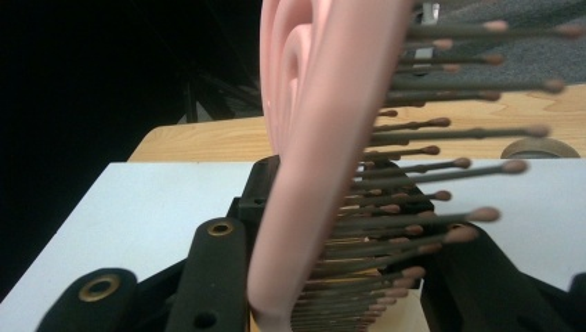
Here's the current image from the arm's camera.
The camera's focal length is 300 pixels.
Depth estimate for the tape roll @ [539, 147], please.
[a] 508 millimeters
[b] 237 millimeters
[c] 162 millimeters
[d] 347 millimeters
[b] 237 millimeters
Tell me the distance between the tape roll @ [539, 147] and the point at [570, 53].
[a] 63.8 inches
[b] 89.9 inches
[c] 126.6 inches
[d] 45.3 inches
[d] 45.3 inches
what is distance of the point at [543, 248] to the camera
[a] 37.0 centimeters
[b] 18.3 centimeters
[b] 18.3 centimeters
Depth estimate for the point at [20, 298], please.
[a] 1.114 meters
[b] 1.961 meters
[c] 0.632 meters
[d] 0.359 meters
[d] 0.359 meters
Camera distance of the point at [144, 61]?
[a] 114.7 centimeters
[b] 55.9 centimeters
[a] 114.7 centimeters
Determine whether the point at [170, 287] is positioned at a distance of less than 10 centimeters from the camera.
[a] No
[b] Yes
[b] Yes
